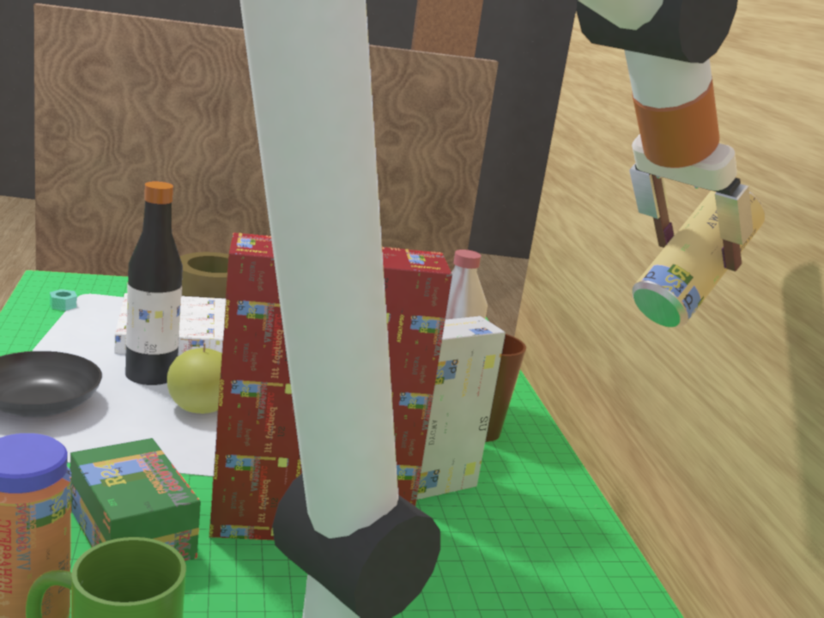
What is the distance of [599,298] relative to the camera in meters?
1.237

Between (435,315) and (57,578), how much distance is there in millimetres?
346

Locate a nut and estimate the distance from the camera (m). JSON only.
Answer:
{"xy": [63, 299], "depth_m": 1.243}

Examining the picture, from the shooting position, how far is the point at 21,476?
0.618 meters

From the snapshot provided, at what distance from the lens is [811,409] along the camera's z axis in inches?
31.18

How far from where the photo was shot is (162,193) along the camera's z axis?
40.09 inches

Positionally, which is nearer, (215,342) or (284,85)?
(284,85)

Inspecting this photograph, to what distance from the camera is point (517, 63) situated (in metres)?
3.717

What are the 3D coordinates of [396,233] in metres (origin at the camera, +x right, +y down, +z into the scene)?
(-0.027, -0.128, 1.591)

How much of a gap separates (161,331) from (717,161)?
0.646 m

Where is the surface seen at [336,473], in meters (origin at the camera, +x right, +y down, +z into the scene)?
(-0.043, 0.094, 0.531)

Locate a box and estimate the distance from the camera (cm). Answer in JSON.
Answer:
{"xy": [133, 496], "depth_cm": 77.1}

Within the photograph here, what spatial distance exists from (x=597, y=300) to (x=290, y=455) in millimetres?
576

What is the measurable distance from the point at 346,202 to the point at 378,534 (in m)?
0.208

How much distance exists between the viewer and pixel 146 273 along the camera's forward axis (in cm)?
103.3

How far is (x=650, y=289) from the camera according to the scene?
766 millimetres

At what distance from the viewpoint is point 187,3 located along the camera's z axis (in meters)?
3.591

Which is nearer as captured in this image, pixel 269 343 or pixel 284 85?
pixel 284 85

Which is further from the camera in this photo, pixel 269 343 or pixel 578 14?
pixel 269 343
